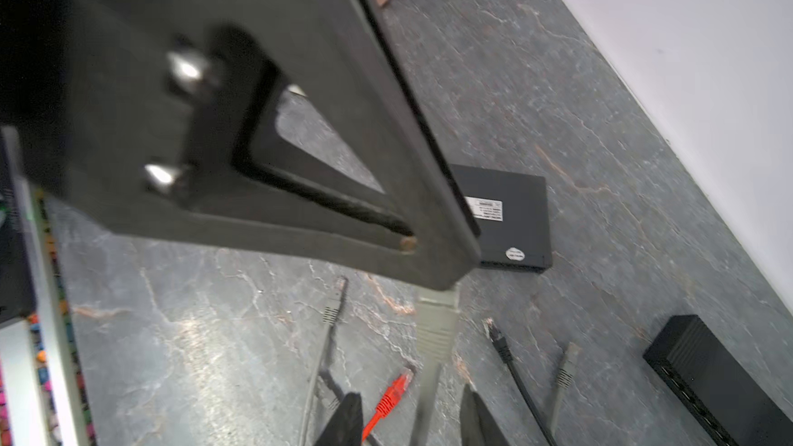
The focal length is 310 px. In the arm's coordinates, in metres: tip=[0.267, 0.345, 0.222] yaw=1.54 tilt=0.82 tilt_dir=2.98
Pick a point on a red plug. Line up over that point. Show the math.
Red plug: pixel (395, 391)
Where the gripper would land: (375, 372)
Offset right in the image ≈ 0.018 m
Offset up in the image ≈ -0.014 m
Image right, in the arm's axes = (cos(yaw), sin(yaw)) = (cos(1.54), sin(1.54)) = (0.031, 1.000)
Image up, in the arm's axes = (-sin(yaw), cos(yaw)) = (-1.000, 0.031)
Move = offset right * image right + offset up * image up = 0.018 * (0.031, 1.000) + (-0.014) * (-1.000, 0.031) = (0.015, 0.018) m
New position = tip + move = (0.267, 0.345) + (0.015, 0.018) = (0.282, 0.363) m
Length of the move = sqrt(0.015^2 + 0.018^2) = 0.023 m
Lined up already (within 0.02 m)? 0.023 >= 0.02, so no
